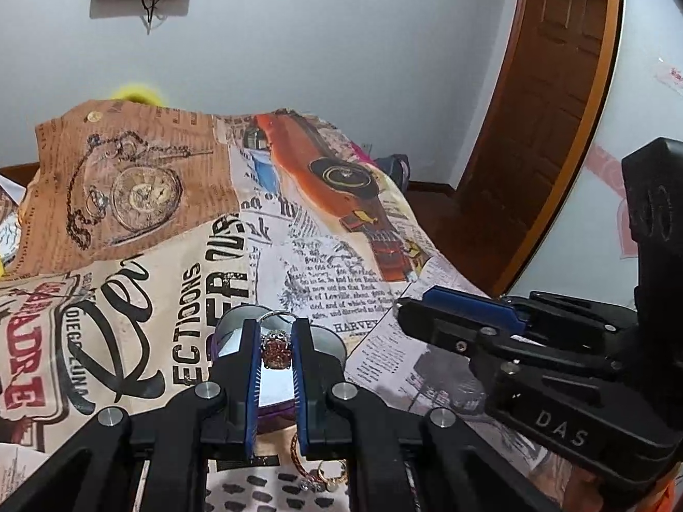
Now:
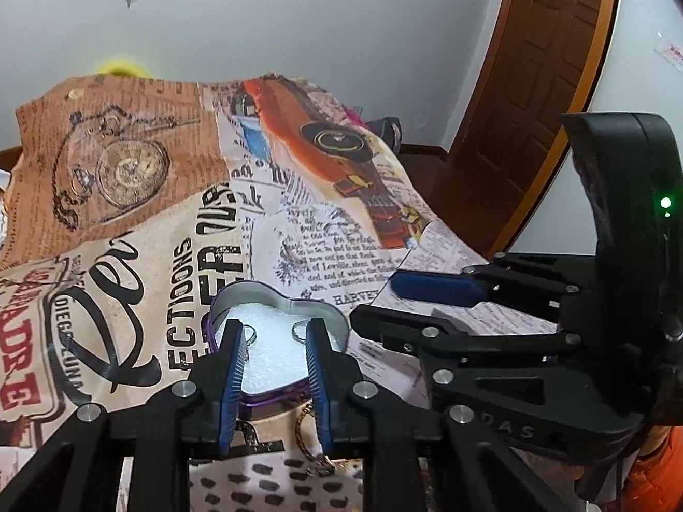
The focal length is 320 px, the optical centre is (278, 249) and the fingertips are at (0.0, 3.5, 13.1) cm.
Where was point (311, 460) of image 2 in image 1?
[304, 475]
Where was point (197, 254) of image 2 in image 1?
[205, 278]
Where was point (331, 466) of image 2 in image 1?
[324, 482]
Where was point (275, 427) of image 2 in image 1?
[271, 443]
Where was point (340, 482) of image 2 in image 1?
[332, 497]
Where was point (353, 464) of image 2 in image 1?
[345, 481]
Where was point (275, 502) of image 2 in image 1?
out of view
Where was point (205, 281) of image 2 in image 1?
[212, 304]
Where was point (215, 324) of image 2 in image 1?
[220, 343]
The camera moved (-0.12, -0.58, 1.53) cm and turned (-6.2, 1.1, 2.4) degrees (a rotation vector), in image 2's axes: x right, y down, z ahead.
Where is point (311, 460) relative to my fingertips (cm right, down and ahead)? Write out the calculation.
Same point in image 1: (304, 475)
Lens distortion: too large to triangulate
Depth: about 16.5 cm
Right of the camera: about 2.0 cm
Down from the camera: about 13.0 cm
From the fingertips = (right, down, depth) - fingertips = (2.0, 13.0, 16.5) - (0.0, 3.5, 13.1) = (2.0, 9.5, 3.4) cm
Between the fingers? no
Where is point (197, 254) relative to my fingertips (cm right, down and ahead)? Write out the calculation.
Same point in image 1: (205, 278)
Lens distortion: small
Without the rotation = (205, 278) rotated by (6.2, -1.1, -2.4) degrees = (199, 247)
Parallax in y = 247 - 254 = -7 px, too small to triangulate
Depth: about 28.3 cm
Right of the camera: about -7.4 cm
Down from the camera: about 0.5 cm
From the fingertips = (right, down, depth) - fingertips = (-7.4, 0.5, 28.3) - (0.0, 3.5, 13.1) = (-7.4, -3.0, 15.2) cm
Between the fingers? no
